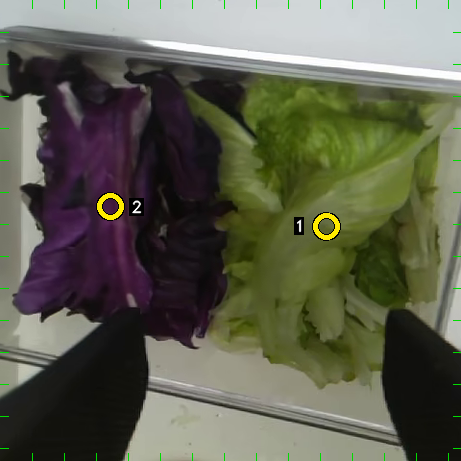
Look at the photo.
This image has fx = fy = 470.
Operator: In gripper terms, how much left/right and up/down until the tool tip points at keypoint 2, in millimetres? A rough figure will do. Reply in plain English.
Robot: Translate 64 mm left and 6 mm up.
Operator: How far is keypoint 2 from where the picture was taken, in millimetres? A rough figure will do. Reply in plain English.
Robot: Depth: 195 mm.
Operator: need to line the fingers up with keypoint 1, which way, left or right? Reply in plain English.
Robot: right
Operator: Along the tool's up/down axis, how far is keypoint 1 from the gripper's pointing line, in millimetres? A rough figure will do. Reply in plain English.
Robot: Nudge it 8 mm up.
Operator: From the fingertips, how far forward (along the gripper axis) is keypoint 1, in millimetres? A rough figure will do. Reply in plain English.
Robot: Close to 59 mm.
